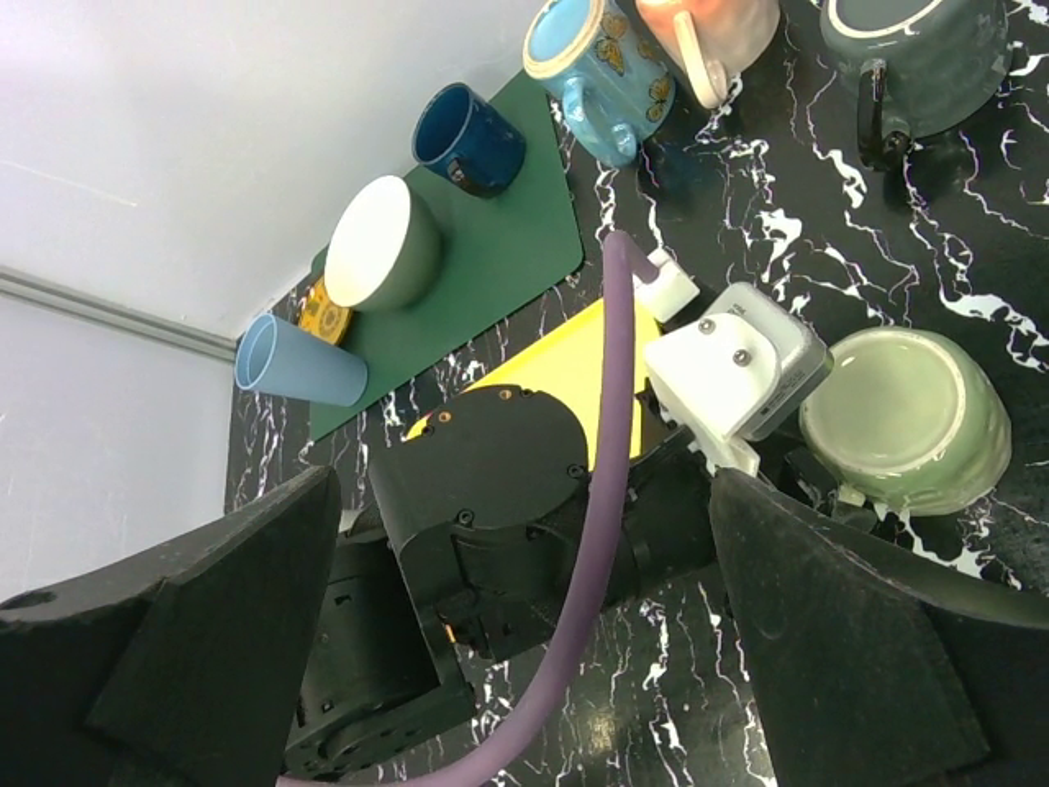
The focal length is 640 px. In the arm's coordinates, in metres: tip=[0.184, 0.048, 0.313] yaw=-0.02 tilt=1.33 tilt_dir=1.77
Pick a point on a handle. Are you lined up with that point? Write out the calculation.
Handle: pixel (882, 154)
Spot straight below the gripper: (890, 580)
Gap right in the picture ~ 0.055 m
Gap up in the picture ~ 0.246 m
Picture right, in the arm's axes = (cos(yaw), sin(yaw)) = (cos(-0.02), sin(-0.02)) = (1.000, -0.020)
Picture up, in the arm's axes = (-sin(yaw), cos(yaw)) = (0.020, 1.000)
Move = gap right * picture right + gap up * picture up = 0.055 * (1.000, -0.020) + 0.246 * (0.020, 1.000) = (0.060, 0.245) m
New position = tip + move = (0.184, 0.048) + (0.060, 0.245) = (0.244, 0.293) m
Length of the move = sqrt(0.060**2 + 0.245**2) = 0.252 m
Lined up (within 0.02 m)? 0.252 >= 0.02, so no
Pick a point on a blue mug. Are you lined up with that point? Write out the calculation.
Blue mug: pixel (584, 53)
Spot straight below the gripper: (890, 580)
Gap right in the picture ~ -0.106 m
Gap up in the picture ~ 0.391 m
Picture right, in the arm's axes = (cos(yaw), sin(yaw)) = (cos(-0.02), sin(-0.02)) = (1.000, -0.020)
Picture up, in the arm's axes = (-sin(yaw), cos(yaw)) = (0.020, 1.000)
Move = gap right * picture right + gap up * picture up = -0.106 * (1.000, -0.020) + 0.391 * (0.020, 1.000) = (-0.098, 0.393) m
New position = tip + move = (0.184, 0.048) + (-0.098, 0.393) = (0.086, 0.441) m
Length of the move = sqrt((-0.098)**2 + 0.393**2) = 0.405 m
Lined up (within 0.02 m)? 0.405 >= 0.02, so no
